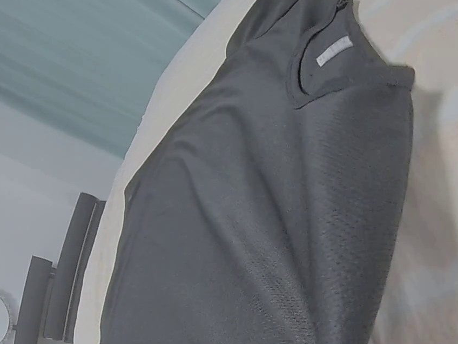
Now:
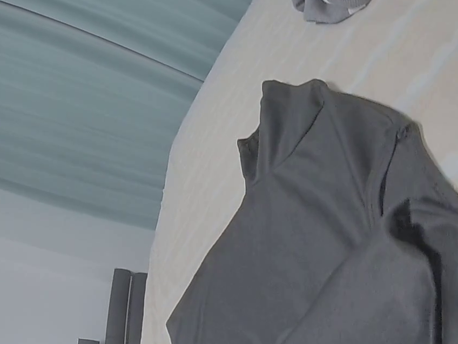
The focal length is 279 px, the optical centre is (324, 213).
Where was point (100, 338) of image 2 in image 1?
[54, 259]
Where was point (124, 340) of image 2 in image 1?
[76, 267]
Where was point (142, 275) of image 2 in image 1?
[108, 204]
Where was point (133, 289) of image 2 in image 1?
[94, 216]
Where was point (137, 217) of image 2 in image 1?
[114, 145]
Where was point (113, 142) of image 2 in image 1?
[104, 63]
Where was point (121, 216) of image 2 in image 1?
[97, 142]
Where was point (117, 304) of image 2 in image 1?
[77, 229]
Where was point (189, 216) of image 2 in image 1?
[159, 131]
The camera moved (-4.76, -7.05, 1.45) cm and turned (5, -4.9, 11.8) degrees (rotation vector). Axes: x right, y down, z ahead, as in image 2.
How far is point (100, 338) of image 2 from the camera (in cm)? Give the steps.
In image 1: (54, 259)
Lens distortion: too large to triangulate
Depth by eye ≈ 175.5 cm
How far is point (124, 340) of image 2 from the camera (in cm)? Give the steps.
In image 1: (76, 267)
Lens distortion: too large to triangulate
Depth by eye ≈ 177.6 cm
